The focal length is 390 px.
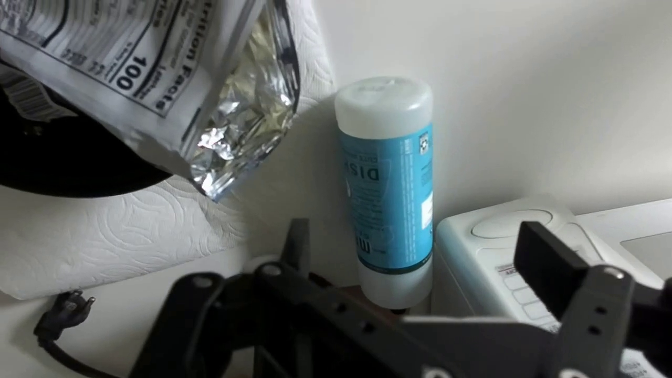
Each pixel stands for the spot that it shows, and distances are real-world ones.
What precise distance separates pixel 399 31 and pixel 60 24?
18.3 cm

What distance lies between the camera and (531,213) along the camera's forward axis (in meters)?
0.312

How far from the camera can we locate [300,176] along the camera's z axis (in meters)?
0.302

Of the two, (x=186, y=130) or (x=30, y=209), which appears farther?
(x=30, y=209)

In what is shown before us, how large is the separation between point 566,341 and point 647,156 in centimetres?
35.1

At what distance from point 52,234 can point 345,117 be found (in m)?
0.236

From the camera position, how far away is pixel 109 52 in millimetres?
153

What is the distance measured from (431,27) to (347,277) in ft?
0.757

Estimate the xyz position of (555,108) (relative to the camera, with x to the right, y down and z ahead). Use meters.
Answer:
(0.169, -0.064, 0.300)

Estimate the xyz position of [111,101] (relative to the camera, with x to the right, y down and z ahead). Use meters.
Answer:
(-0.087, -0.034, 0.148)

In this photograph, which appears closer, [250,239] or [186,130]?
[186,130]

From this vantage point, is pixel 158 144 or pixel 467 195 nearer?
pixel 158 144

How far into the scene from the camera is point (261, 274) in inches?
4.37

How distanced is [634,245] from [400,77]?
0.250m

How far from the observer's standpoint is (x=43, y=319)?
1.078 ft

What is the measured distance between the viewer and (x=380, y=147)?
9.27 inches

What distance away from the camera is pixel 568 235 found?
286mm

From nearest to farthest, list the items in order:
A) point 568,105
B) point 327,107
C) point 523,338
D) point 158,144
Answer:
point 523,338 < point 158,144 < point 327,107 < point 568,105

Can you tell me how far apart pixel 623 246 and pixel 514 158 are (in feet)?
0.393

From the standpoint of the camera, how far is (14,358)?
367 mm

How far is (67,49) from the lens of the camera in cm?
15.5

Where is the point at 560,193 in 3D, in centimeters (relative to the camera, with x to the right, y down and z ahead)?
(20.2, 0.3, 35.0)

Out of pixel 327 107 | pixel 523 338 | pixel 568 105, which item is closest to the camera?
pixel 523 338
